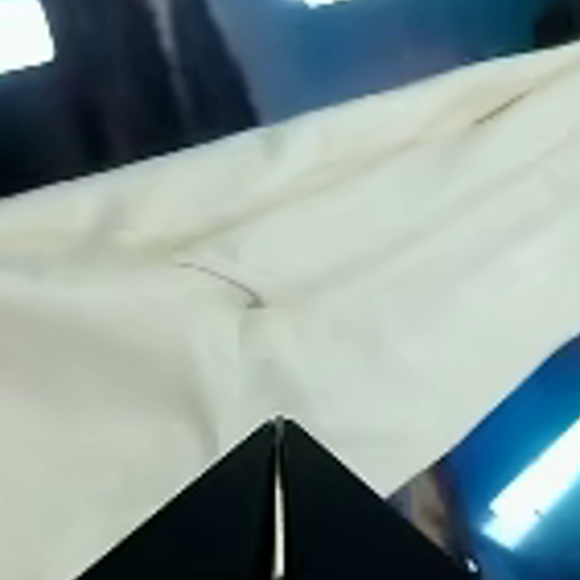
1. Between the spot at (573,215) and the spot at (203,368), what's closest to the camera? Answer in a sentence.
Of the spot at (203,368) and the spot at (573,215), the one nearer the lens is the spot at (203,368).
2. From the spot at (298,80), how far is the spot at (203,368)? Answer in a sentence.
The 3D distance between the spot at (298,80) and the spot at (203,368) comes to 12.8 cm.
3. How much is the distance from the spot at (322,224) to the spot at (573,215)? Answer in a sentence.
distance from the spot at (322,224) to the spot at (573,215) is roughly 20.7 cm
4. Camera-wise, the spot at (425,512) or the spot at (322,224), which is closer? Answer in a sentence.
From the camera's viewpoint, the closer of the spot at (425,512) and the spot at (322,224) is the spot at (322,224).
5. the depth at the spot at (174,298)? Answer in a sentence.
The spot at (174,298) is at a depth of 35.4 cm.
